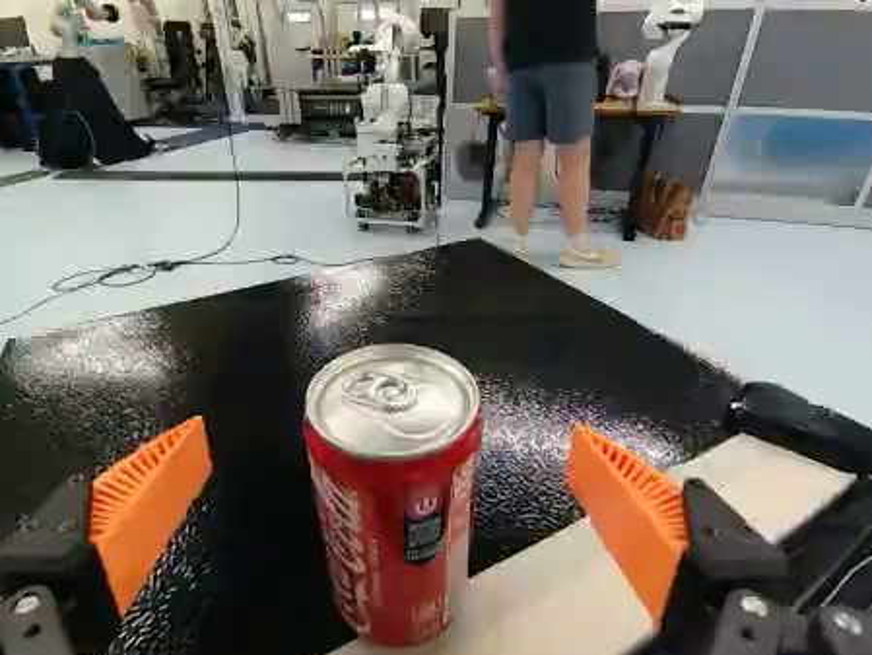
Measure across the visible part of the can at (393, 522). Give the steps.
Physical size ≈ 10.9 cm
Edge pixels: (393, 344), (393, 644)
Size in pixels = 644 − 344 = 300 px
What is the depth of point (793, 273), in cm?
236.6
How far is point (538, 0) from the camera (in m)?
1.953
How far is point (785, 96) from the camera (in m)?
2.693
